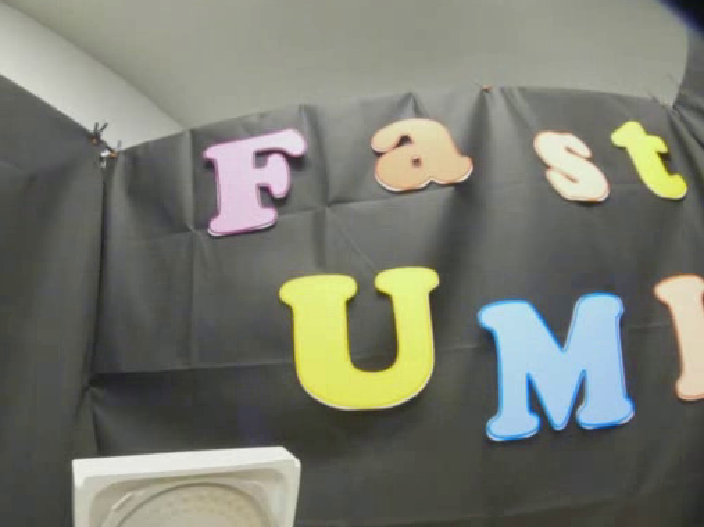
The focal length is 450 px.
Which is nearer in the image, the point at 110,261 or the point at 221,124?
the point at 110,261

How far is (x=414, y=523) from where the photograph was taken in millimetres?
766

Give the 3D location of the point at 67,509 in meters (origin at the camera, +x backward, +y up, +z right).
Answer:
(-0.740, -0.671, -0.644)

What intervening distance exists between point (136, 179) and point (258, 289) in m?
0.64

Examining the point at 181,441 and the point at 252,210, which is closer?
the point at 181,441

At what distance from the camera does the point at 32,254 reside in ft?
2.92

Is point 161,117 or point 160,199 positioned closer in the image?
point 160,199

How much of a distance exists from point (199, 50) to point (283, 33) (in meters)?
0.58

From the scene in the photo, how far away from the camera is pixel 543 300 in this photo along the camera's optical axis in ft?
2.98

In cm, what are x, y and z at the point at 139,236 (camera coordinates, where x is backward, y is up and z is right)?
(-116.7, 10.4, -59.5)

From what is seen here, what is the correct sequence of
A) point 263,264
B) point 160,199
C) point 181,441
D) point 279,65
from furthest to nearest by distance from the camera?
1. point 279,65
2. point 160,199
3. point 263,264
4. point 181,441

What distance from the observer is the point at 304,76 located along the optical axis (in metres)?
2.82

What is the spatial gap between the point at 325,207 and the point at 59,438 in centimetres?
93.1

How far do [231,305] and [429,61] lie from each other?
2415 millimetres

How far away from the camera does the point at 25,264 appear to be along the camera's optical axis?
2.814 feet

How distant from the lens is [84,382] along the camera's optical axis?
0.96 m

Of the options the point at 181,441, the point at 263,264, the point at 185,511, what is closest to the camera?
the point at 185,511

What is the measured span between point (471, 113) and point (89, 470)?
1.24 metres

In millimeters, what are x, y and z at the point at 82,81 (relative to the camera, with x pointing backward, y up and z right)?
(-2239, 1425, -1498)

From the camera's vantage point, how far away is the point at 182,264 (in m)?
1.10

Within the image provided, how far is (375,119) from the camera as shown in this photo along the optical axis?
47.35 inches

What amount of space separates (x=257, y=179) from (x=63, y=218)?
561 mm

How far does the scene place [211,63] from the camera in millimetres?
2669
